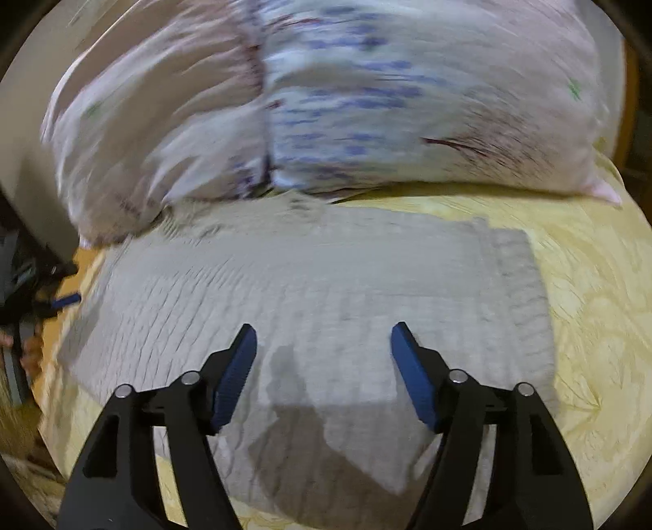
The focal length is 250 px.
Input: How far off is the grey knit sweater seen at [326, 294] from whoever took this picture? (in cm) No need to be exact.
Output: 16
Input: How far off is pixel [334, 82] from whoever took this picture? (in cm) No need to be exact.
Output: 16
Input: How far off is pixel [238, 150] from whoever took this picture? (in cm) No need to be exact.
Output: 23
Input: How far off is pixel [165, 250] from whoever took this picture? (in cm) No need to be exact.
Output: 25
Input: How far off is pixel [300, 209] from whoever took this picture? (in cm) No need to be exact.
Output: 23
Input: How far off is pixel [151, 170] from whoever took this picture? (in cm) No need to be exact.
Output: 24
